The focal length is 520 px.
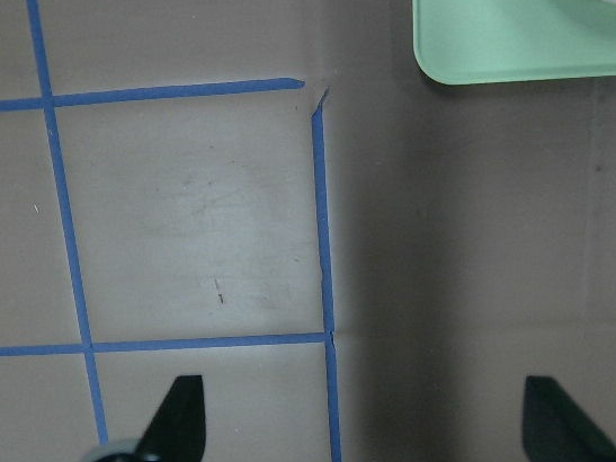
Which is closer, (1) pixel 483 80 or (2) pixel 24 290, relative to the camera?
(1) pixel 483 80

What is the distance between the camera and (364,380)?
0.52 m

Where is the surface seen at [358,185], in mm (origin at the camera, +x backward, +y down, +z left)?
(-473, -42, -46)

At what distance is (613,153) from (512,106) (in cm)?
10.0

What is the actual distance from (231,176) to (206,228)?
0.06 metres

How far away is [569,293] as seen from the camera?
48.8 centimetres

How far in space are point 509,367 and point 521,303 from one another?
0.07 m

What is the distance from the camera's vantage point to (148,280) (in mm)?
501

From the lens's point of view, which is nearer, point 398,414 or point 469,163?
point 469,163

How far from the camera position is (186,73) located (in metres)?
0.46

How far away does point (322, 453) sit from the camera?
535 millimetres

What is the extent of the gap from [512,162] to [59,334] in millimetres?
462

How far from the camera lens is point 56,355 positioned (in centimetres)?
52.2

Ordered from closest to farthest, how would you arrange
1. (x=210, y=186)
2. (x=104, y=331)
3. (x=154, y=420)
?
(x=154, y=420) < (x=210, y=186) < (x=104, y=331)

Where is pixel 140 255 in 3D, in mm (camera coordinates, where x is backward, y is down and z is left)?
(-496, 23, 159)

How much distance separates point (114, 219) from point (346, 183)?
0.720 ft

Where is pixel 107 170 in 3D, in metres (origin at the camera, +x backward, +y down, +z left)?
(-0.479, -0.056, 0.184)

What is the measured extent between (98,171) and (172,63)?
121 millimetres

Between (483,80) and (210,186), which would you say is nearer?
(483,80)

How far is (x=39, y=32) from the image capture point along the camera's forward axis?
0.46 meters

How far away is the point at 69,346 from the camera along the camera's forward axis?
0.52 meters

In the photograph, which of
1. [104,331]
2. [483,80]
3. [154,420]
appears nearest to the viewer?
[154,420]

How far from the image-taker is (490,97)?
17.81 inches
